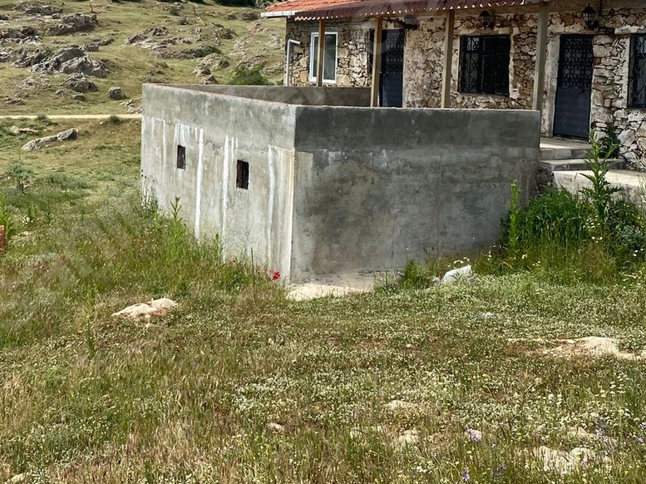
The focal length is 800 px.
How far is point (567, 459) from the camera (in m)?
4.406
